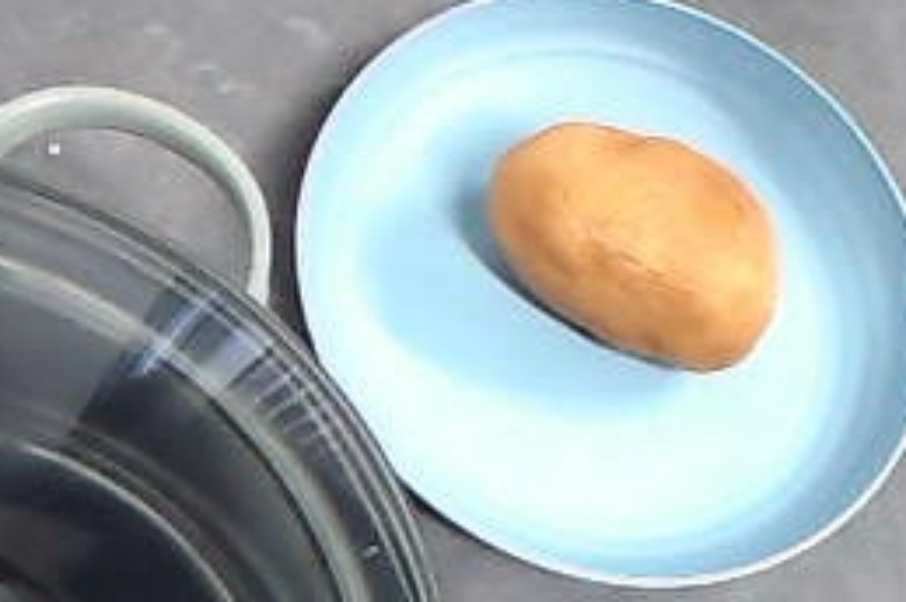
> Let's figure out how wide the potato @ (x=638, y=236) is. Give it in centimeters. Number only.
6.1
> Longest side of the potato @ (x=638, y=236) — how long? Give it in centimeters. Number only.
9.1
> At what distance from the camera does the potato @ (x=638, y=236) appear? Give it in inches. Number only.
17.6
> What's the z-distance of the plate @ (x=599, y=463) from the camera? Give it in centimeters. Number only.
48.1
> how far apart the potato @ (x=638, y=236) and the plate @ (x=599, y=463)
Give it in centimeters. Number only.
7.2
